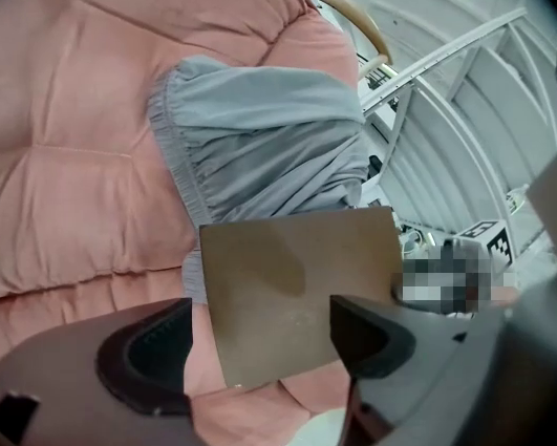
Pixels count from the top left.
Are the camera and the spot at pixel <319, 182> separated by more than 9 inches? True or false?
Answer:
false
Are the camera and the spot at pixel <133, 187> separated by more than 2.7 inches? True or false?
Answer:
true
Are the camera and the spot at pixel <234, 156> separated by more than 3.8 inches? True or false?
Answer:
true
